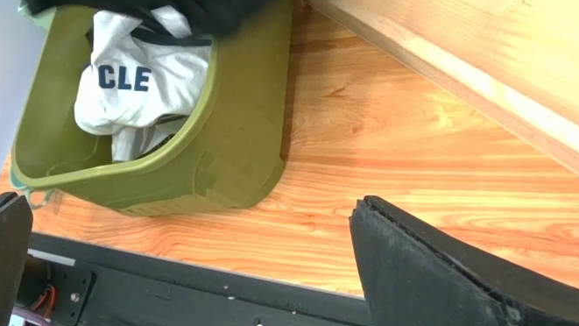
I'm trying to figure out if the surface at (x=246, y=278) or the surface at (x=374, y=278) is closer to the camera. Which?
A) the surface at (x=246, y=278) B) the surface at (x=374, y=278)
B
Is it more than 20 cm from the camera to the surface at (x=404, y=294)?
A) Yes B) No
B
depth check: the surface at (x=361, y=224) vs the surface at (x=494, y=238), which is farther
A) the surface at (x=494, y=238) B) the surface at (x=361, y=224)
A
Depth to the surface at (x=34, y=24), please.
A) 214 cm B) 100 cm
B
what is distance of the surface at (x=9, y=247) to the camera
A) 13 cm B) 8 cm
A
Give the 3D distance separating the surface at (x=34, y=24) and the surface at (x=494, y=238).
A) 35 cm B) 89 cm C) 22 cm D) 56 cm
B
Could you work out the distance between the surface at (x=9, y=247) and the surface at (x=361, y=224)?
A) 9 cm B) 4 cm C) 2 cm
A
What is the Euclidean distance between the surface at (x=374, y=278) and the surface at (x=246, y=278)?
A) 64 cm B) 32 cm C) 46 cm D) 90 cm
C
